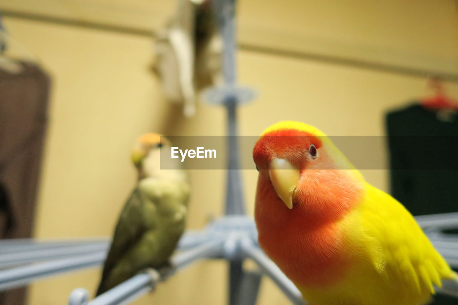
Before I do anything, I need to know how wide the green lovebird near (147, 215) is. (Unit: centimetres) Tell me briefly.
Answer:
The green lovebird near (147, 215): about 5 centimeters.
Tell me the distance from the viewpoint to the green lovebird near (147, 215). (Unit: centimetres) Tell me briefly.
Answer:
Around 25 centimeters.
